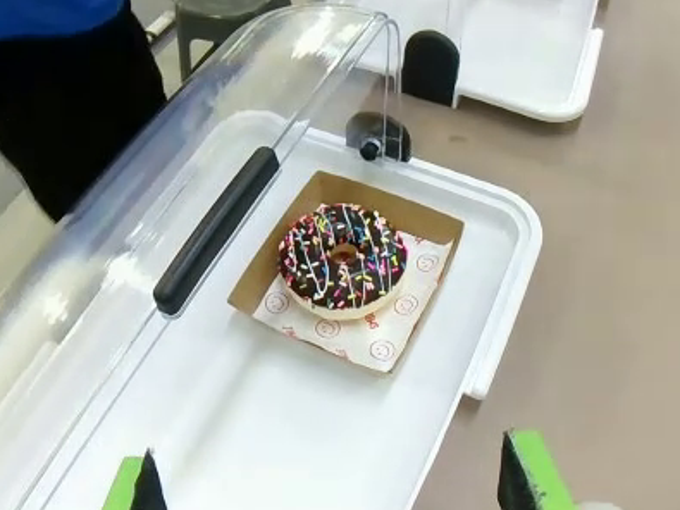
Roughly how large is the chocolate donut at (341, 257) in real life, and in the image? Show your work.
True size ~ 8.7 cm
Opposite edges: (297, 295), (388, 224)
Size in the image = sqrt((388 - 297)**2 + (295 - 224)**2) = 115 px
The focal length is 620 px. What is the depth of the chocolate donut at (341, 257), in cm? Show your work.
Depth = focal length * true size / size in the image = 620 * 8.7 / 115 = 46.9 cm
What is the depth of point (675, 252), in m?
0.483
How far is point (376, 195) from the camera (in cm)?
49.2
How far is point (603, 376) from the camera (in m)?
0.427
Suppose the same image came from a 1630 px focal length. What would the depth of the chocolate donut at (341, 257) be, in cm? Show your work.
Depth = focal length * true size / size in the image = 1630 * 8.7 / 115 = 123.3 cm
